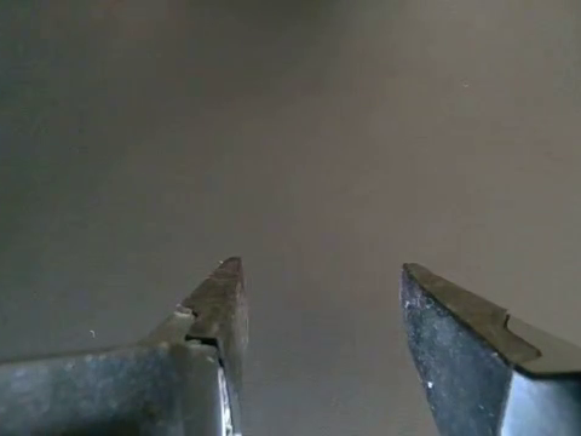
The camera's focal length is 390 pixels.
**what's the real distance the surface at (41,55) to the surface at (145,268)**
~169 millimeters.

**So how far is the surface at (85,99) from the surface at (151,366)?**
~260 millimeters.

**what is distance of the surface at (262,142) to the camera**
~239 millimeters.

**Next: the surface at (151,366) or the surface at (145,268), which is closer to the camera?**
The surface at (151,366).

